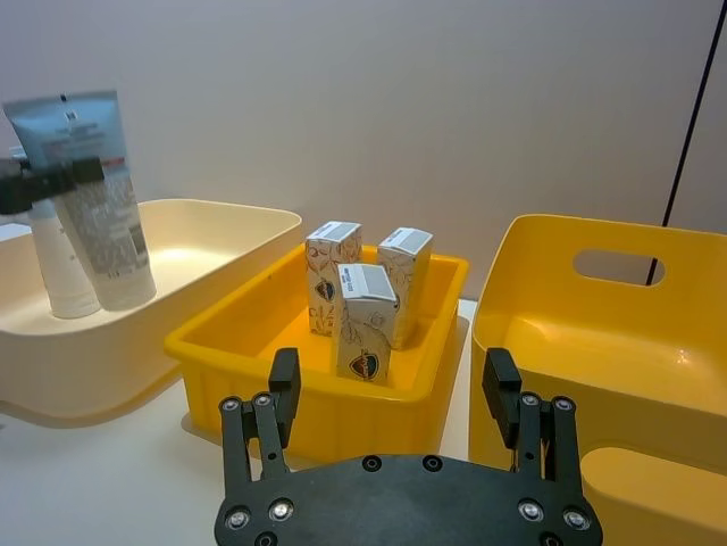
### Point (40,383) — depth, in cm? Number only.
30

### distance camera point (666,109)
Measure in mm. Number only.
401

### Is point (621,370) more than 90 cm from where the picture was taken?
No

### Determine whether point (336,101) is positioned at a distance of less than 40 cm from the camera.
No

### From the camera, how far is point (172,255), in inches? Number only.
25

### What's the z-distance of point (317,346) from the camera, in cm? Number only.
42

